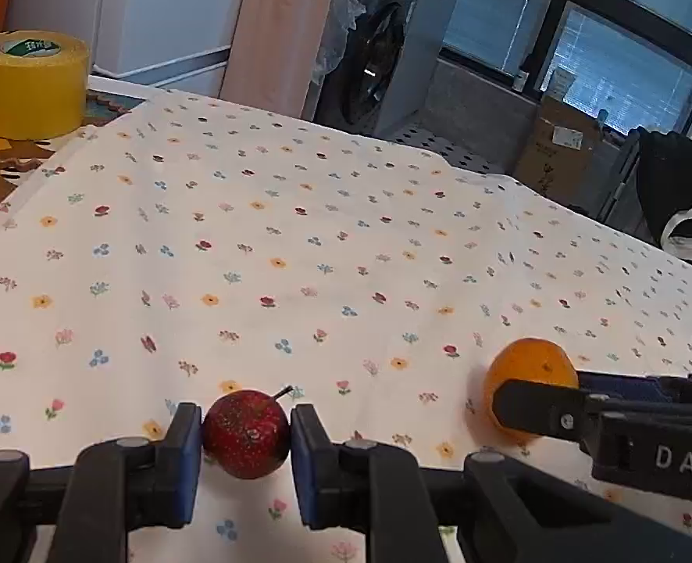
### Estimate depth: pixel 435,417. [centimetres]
Roughly 24 centimetres from the viewpoint.

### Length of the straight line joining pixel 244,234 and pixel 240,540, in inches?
My estimate is 7 inches.

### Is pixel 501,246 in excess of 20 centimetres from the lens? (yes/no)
Yes

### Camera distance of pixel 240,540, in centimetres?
About 17 centimetres.

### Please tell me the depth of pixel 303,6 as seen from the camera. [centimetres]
110 centimetres.

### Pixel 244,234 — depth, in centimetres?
That's 30 centimetres.

